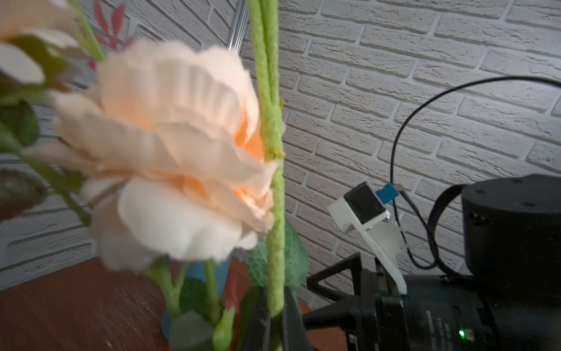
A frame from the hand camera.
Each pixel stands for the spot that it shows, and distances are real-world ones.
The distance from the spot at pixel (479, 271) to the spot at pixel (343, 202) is 106 mm.
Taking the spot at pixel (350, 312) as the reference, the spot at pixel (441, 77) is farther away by 319 mm.
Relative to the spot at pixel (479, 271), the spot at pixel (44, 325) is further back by 166 mm.
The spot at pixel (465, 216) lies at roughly 147 mm from the camera.
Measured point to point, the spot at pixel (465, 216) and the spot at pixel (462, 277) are 54 mm apart.
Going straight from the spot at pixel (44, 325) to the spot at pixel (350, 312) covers 471 mm.
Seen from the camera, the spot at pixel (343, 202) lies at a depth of 194 mm.
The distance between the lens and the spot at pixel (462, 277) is 163 mm.
